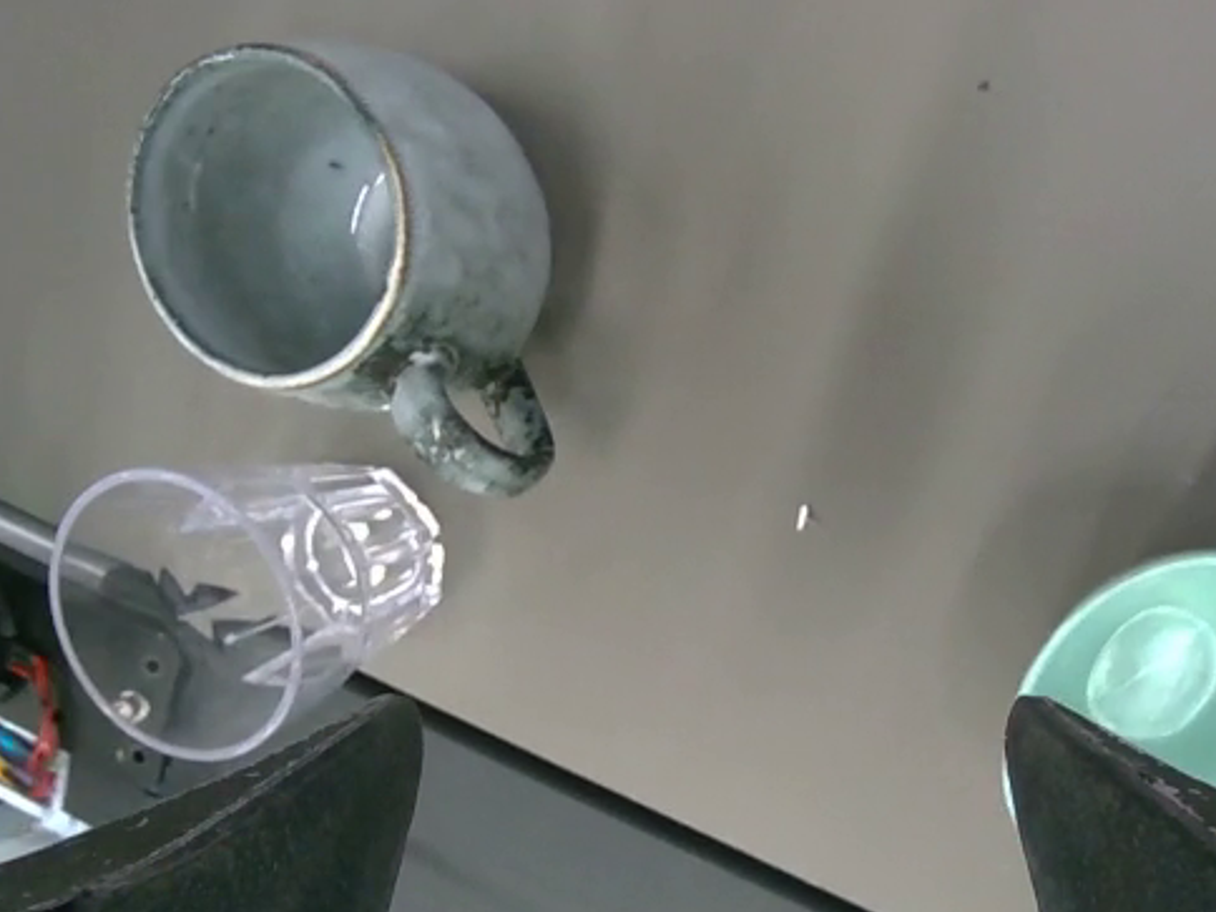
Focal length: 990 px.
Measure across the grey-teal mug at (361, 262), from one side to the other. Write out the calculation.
Actual span ≈ 9.3 cm
Edge pixels: (299, 394), (451, 77)
Span in the image = √((451 - 299)² + (394 - 77)²) = 352 px
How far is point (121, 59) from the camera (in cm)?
33.4
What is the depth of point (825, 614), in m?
0.316
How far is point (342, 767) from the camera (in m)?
0.119
